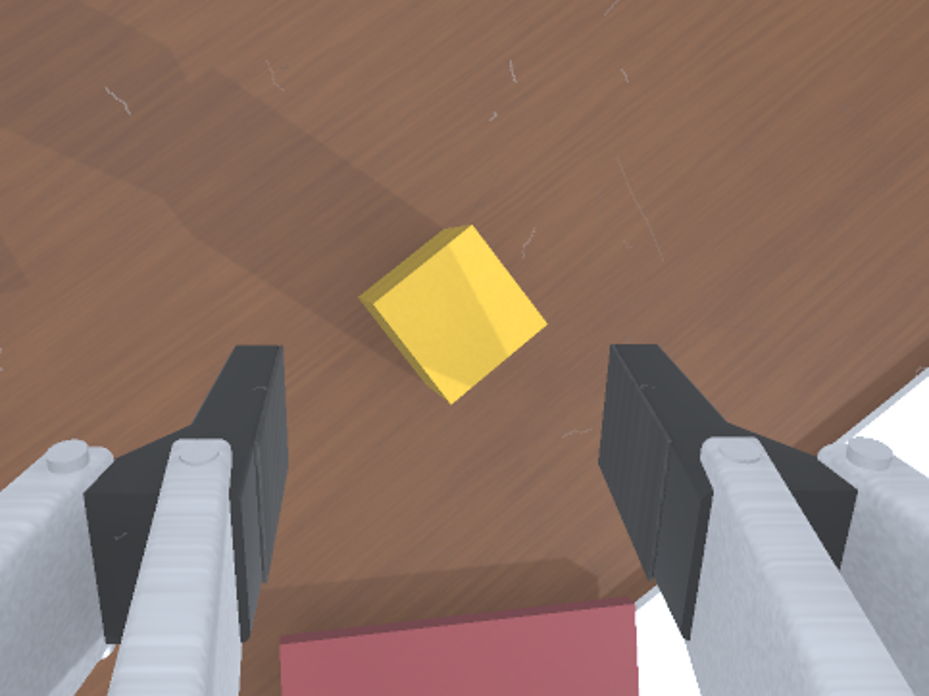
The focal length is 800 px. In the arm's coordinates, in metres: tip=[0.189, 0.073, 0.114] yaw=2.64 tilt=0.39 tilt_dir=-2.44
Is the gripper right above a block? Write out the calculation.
Block: at (452, 310)
Where the gripper would land: (411, 378)
Offset right in the image ≈ 0.003 m
Offset up in the image ≈ 0.014 m
Image right, in the arm's axes = (cos(yaw), sin(yaw)) = (cos(2.64), sin(2.64)) = (-0.877, 0.481)
Image up, in the arm's axes = (-sin(yaw), cos(yaw)) = (-0.481, -0.877)
Move = offset right × image right + offset up × image up = 0.003 × (-0.877, 0.481) + 0.014 × (-0.481, -0.877) = (-0.009, -0.011) m
New position = tip + move = (0.189, 0.073) + (-0.009, -0.011) = (0.180, 0.062) m
Length of the move = √((-0.009)² + (-0.011)²) = 0.014 m
Lined up (within 0.02 m)? 0.014 < 0.02, so yes
